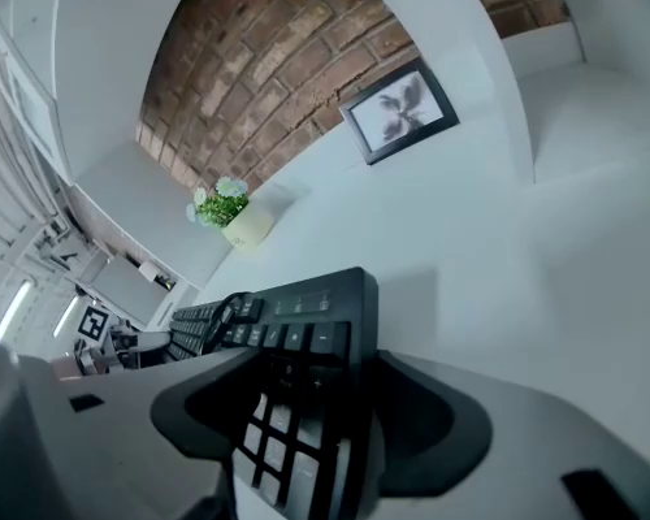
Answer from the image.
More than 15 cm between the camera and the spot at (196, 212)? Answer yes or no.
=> Yes
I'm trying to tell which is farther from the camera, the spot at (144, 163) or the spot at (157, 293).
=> The spot at (157, 293)
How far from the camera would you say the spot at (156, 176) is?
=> ~46.7 cm
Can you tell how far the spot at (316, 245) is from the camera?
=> ~27.4 cm
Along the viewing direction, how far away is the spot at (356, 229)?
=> ~23.5 cm
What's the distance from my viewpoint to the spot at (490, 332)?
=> ~9.1 cm
